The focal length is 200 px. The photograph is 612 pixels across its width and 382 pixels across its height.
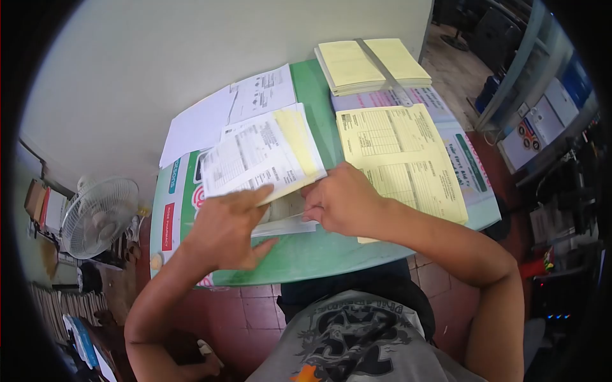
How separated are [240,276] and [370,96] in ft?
1.65

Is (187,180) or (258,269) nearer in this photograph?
(258,269)

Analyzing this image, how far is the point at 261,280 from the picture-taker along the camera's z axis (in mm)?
320

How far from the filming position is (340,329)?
26.0 centimetres

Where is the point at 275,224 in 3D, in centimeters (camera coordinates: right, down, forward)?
(-6.0, 5.1, 32.1)

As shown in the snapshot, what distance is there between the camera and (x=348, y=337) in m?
0.25

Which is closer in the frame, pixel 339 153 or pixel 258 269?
pixel 258 269

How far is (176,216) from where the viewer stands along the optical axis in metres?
0.40

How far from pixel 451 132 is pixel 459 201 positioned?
191 mm

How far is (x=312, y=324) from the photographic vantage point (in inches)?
11.78

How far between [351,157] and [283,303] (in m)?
0.43

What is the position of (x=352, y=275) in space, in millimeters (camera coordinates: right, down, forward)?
(98, 197, 437)

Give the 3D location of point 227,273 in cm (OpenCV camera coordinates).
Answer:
(-16.3, 15.4, 33.3)

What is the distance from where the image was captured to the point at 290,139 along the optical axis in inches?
15.13

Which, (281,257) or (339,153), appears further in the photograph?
(339,153)

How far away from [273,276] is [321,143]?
280 mm

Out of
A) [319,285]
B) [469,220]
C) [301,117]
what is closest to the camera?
[469,220]

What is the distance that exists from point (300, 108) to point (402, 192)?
11.15 inches

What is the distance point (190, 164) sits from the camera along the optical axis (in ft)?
1.50

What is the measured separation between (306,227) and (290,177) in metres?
0.09

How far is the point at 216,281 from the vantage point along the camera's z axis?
32.8 cm

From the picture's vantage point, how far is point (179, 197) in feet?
1.38

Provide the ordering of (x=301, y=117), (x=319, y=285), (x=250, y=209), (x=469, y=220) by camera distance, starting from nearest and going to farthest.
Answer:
(x=250, y=209) → (x=469, y=220) → (x=301, y=117) → (x=319, y=285)
